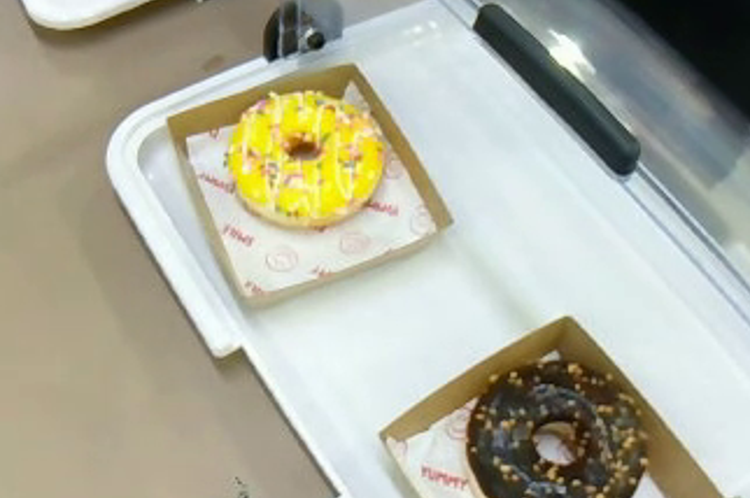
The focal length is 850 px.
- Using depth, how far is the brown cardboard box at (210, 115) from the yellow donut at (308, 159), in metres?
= 0.077
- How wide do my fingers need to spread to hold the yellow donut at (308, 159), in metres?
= 0.094
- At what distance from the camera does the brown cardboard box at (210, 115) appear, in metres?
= 0.509
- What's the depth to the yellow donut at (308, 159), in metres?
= 0.492
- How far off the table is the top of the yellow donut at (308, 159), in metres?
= 0.040
